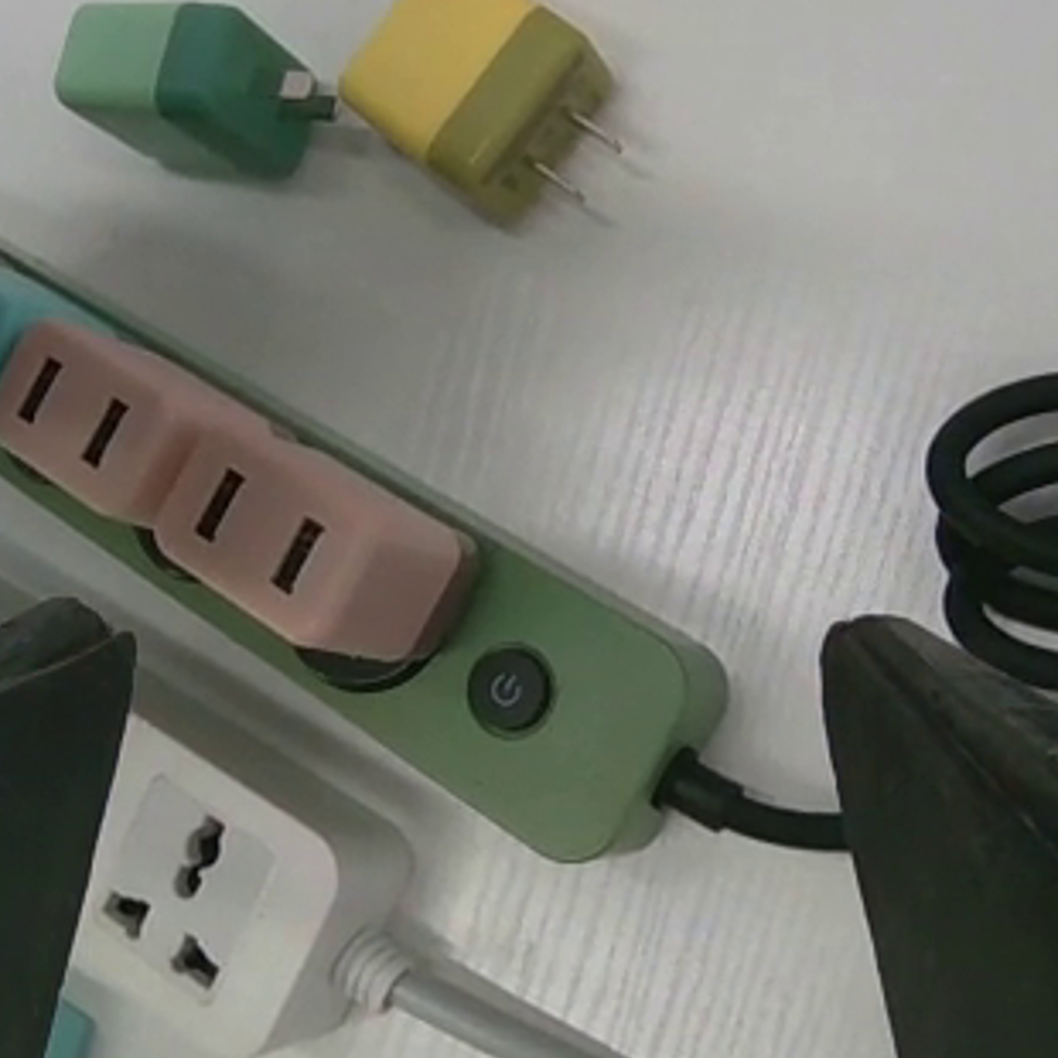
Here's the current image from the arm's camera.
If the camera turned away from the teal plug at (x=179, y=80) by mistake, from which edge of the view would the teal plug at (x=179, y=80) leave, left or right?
Left.
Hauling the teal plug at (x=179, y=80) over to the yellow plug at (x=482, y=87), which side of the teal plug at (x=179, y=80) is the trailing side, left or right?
Left.
